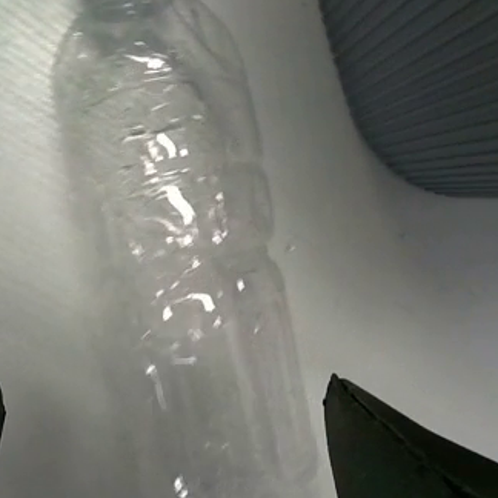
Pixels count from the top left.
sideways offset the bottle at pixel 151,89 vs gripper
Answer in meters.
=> Looks like 0.008 m left.
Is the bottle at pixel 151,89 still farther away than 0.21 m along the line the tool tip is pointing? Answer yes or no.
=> No
